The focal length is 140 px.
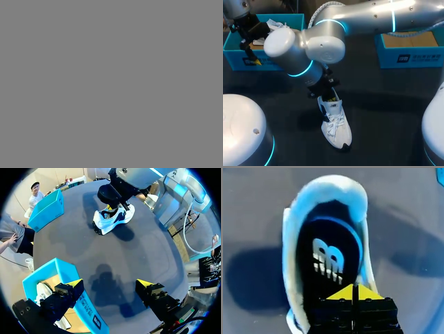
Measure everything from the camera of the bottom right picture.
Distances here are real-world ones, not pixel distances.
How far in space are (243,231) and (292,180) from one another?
0.101 metres

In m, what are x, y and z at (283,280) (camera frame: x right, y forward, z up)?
(-0.072, 0.182, -0.042)

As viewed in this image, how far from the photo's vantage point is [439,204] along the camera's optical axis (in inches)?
10.09

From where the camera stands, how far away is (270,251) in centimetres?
17.3

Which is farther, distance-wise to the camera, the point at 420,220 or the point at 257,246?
the point at 420,220

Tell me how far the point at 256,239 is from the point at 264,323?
0.434 feet

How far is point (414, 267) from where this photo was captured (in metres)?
0.245

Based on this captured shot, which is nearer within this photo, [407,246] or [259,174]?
[259,174]

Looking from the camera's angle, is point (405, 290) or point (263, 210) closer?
point (263, 210)

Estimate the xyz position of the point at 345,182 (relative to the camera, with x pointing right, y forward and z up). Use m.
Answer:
(0.006, 0.070, 0.039)

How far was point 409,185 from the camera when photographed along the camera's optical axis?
223mm

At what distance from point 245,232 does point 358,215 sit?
0.159 metres

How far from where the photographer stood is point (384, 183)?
208mm

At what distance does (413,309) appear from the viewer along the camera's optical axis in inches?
10.22

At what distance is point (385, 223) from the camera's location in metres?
0.215

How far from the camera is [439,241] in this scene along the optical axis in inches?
10.42

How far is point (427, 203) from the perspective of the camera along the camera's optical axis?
0.242 metres

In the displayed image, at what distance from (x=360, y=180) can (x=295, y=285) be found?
18.3 centimetres

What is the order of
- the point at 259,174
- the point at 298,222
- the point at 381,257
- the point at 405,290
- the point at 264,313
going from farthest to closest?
the point at 405,290 > the point at 381,257 > the point at 264,313 > the point at 259,174 > the point at 298,222

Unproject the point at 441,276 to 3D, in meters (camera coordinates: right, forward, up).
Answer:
(0.292, 0.283, -0.081)

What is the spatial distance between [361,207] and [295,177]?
0.454 feet

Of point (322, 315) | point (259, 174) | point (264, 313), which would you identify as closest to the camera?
point (322, 315)

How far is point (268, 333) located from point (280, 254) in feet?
0.464
